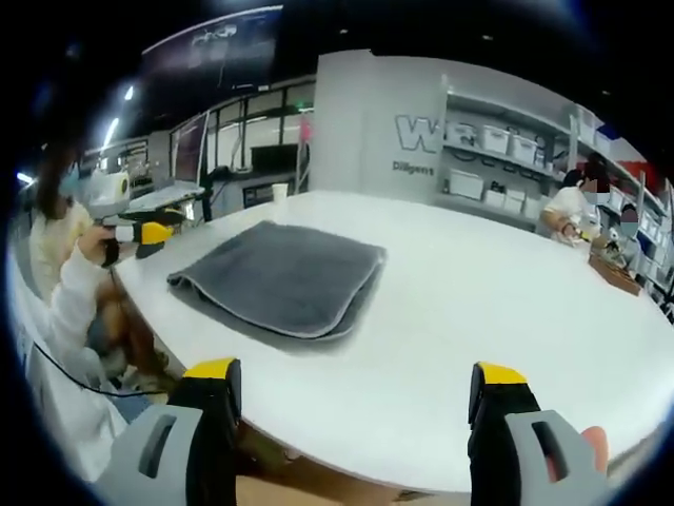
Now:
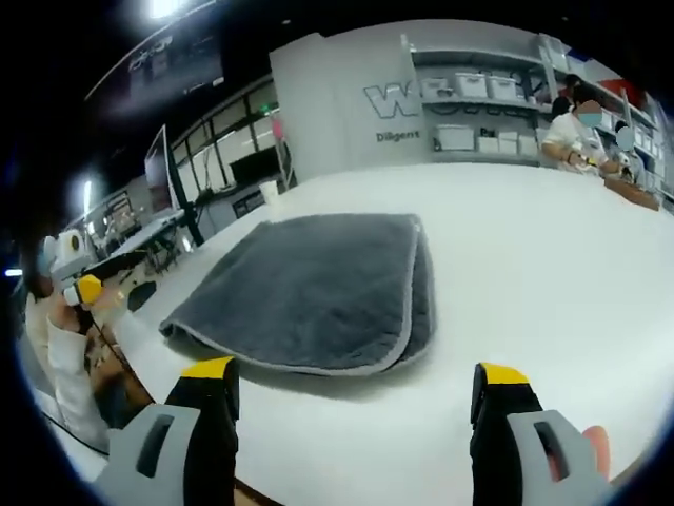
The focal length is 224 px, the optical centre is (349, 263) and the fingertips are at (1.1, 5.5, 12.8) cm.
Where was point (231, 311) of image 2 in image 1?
[226, 280]
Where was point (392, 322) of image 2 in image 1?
[330, 315]
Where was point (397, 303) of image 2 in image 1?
[339, 306]
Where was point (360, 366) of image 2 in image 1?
[298, 332]
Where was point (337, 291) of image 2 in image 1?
[304, 287]
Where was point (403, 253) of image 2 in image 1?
[359, 275]
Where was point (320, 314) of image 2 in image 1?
[287, 299]
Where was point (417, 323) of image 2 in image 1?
[344, 320]
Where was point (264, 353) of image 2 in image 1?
[243, 311]
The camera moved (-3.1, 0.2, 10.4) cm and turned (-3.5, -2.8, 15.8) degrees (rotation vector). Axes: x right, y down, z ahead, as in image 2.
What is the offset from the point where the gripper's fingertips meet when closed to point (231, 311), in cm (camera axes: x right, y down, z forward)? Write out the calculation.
Match in image 1: (226, 280)
Lens distortion: too large to triangulate
Estimated depth: about 22.7 cm
Right of the camera: about -13.6 cm
Down from the camera: about 5.5 cm
From the fingertips = (right, down, depth) - fingertips = (-13.6, 5.5, 22.7) - (1.1, 5.5, 12.8) = (-14.7, 0.0, 9.9) cm
Is that point where the fingertips would close? no
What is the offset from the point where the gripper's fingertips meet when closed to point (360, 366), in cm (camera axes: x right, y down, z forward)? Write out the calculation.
Match in image 1: (298, 332)
Lens distortion: small
With the camera's turn undone = (298, 332) rotated by (3.5, 2.8, -15.8) degrees = (328, 326)
Parallax in y = 326 - 366 = -40 px
Pixels from centre = 326 - 263 = 63 px
Depth = (focal length * move down - pixels from centre * move ahead) / parallax = (224 * 0.2 - 63 * 10.4) / (-40) = (44.8 - 655.2) / (-40) = -610.4 / (-40) = 15.3 cm
Right of the camera: about 0.9 cm
Down from the camera: about 7.7 cm
From the fingertips = (right, down, depth) - fingertips = (0.9, 7.7, 15.3) - (1.1, 5.5, 12.8) = (-0.2, 2.2, 2.5) cm
Is that point where the fingertips would close? no
